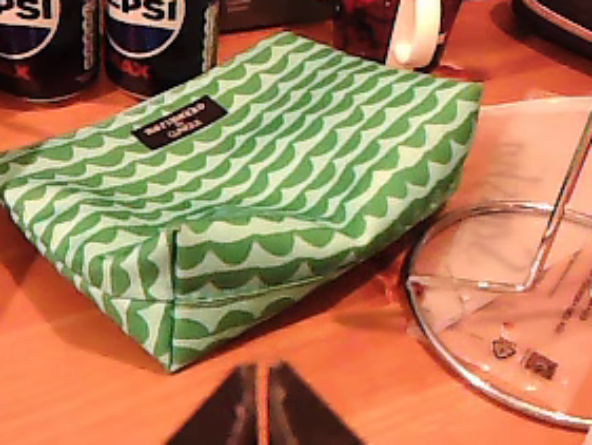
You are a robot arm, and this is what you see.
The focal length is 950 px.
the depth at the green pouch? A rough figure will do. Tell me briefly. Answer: 46 cm.
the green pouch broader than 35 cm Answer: No
